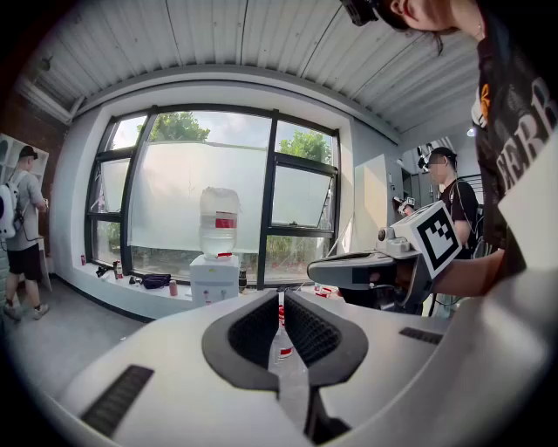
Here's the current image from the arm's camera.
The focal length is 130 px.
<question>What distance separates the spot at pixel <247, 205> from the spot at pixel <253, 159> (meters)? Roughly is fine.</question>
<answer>0.56 meters</answer>
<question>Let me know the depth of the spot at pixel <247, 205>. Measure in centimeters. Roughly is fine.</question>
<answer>143 centimeters</answer>
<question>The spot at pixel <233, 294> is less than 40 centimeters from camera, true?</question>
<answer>no</answer>
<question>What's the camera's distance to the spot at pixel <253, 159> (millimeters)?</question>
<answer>1434 millimeters</answer>
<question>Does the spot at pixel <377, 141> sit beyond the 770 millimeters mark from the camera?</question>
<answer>yes</answer>
